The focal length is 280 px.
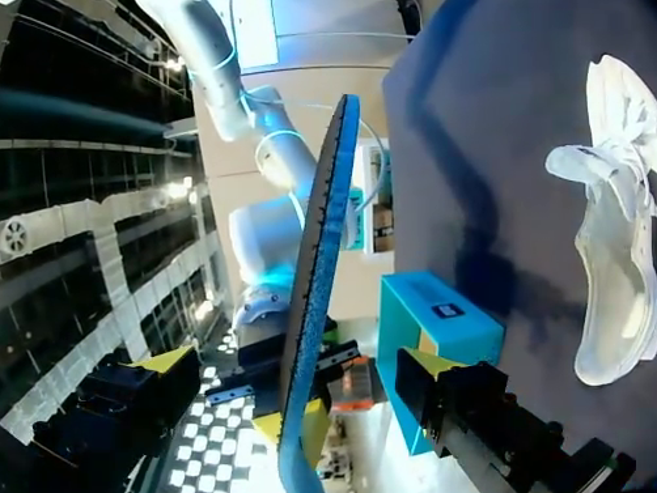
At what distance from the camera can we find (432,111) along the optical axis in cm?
58.8

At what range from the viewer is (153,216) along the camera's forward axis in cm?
567.8

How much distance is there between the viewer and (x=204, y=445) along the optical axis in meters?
5.979

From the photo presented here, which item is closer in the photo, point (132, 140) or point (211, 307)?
point (132, 140)

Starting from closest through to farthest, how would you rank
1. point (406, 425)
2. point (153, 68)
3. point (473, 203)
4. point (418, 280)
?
1. point (473, 203)
2. point (406, 425)
3. point (418, 280)
4. point (153, 68)

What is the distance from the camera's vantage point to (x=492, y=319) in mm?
428

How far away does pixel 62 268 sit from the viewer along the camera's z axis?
323.0 centimetres

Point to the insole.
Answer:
(321,294)

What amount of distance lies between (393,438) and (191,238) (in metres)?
6.987

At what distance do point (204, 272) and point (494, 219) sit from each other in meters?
8.170

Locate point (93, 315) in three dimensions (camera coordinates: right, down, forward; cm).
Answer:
(-465.0, 141.7, 392.8)

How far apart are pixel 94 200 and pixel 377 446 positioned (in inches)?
282.33

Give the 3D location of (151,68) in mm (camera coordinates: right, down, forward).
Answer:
(-4124, -4362, 4611)

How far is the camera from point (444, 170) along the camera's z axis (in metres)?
0.592

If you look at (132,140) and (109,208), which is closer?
(109,208)

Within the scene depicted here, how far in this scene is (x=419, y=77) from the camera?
0.606 m

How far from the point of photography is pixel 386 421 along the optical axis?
371.3 centimetres

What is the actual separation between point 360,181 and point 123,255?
5480 mm
